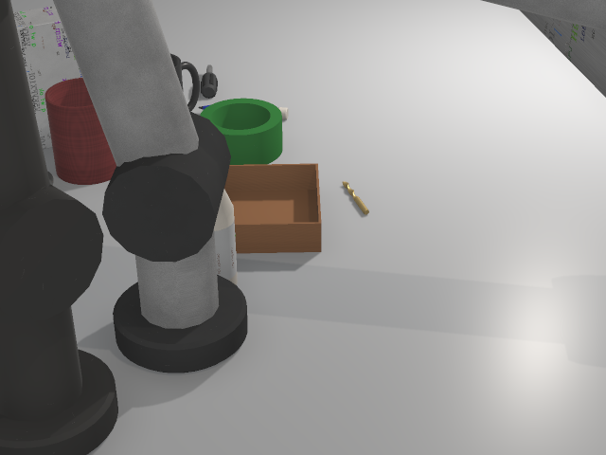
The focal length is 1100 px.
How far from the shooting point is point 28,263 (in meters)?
0.84

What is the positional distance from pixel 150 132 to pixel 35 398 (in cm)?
24.5

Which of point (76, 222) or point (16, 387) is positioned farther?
point (16, 387)

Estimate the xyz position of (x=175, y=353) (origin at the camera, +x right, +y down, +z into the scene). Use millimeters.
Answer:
(-119, 117, 1027)

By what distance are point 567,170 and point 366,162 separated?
25.1 centimetres

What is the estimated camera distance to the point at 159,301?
3.387ft

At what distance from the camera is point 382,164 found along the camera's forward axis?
138.6 cm

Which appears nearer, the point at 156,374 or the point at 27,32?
the point at 156,374

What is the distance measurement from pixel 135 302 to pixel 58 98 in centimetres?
38.8

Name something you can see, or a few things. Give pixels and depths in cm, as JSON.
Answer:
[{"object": "mug", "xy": [78, 135], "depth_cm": 131.3}]

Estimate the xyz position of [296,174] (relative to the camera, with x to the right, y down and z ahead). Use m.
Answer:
(-0.007, -0.063, 1.317)

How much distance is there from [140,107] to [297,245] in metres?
0.34

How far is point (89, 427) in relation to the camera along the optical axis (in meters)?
0.94

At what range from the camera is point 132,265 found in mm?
1199

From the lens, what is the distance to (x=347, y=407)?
1.00 m

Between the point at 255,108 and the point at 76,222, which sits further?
the point at 255,108

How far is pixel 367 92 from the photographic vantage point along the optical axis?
1.57 metres

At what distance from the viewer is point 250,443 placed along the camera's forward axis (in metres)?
0.96
